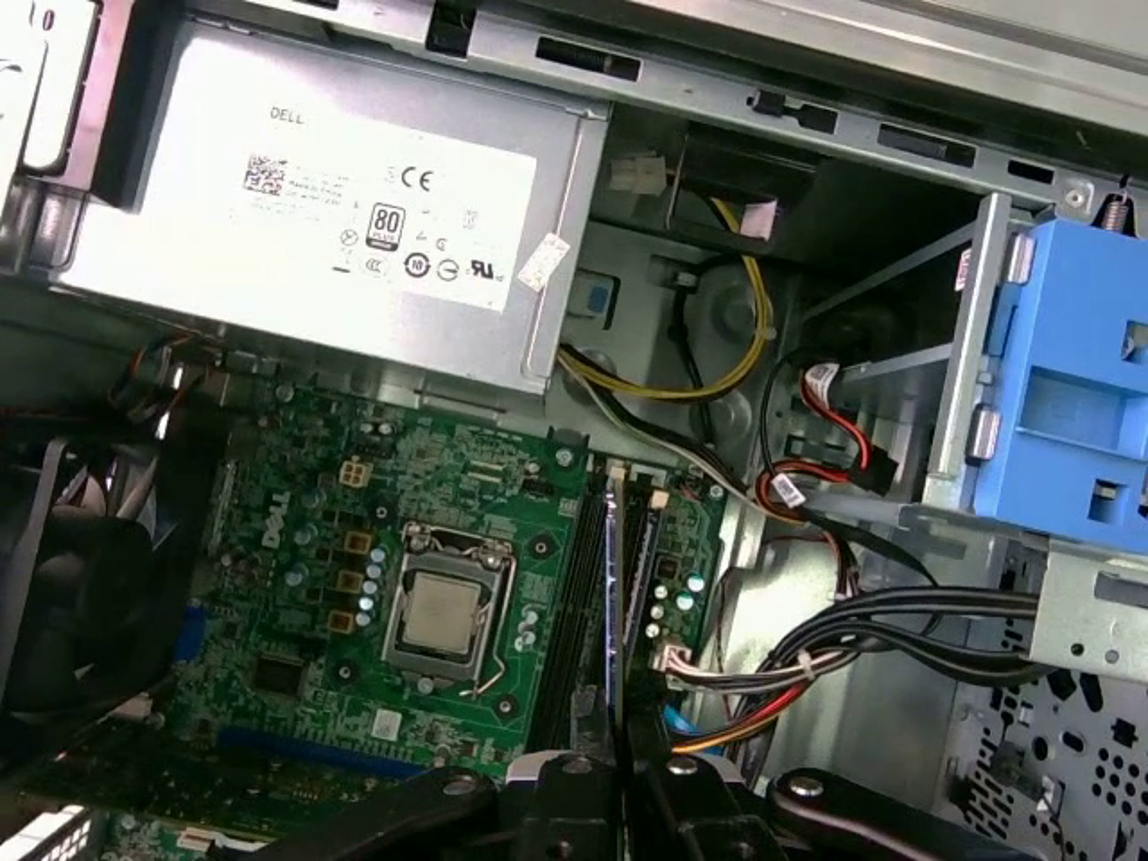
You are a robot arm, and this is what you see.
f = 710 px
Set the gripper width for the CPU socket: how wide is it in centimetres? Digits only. 4.9
